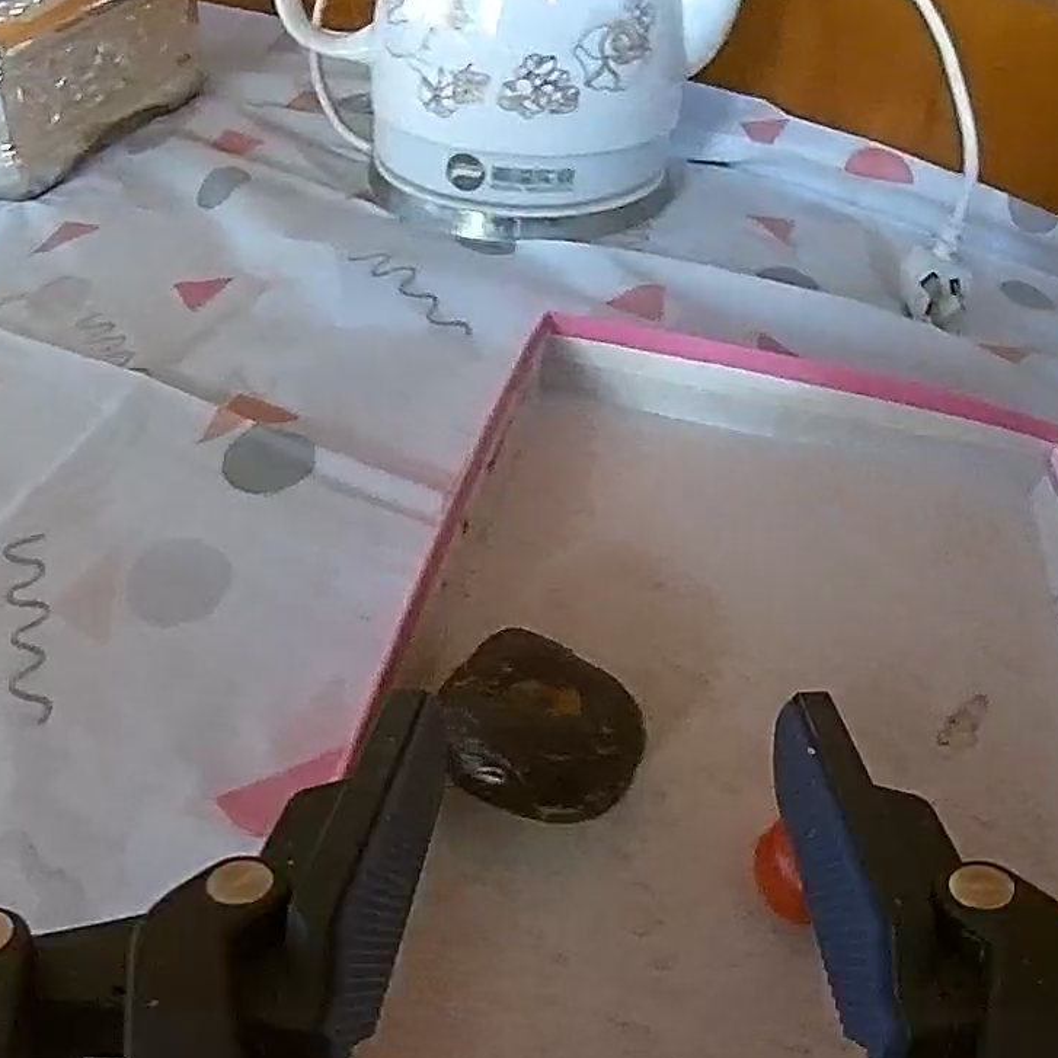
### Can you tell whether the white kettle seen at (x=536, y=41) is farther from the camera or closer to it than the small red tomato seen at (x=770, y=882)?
Farther.

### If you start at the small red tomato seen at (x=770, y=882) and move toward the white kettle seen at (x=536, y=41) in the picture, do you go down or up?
Up.

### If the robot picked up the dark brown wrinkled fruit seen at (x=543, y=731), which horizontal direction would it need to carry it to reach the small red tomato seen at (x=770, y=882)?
Right.

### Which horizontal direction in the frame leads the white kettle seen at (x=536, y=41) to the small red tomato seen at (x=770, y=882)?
Right.

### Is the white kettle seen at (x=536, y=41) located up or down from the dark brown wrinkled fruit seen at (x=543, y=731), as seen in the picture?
Up.

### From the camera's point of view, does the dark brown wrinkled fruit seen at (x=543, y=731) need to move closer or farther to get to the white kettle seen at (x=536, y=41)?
Farther.

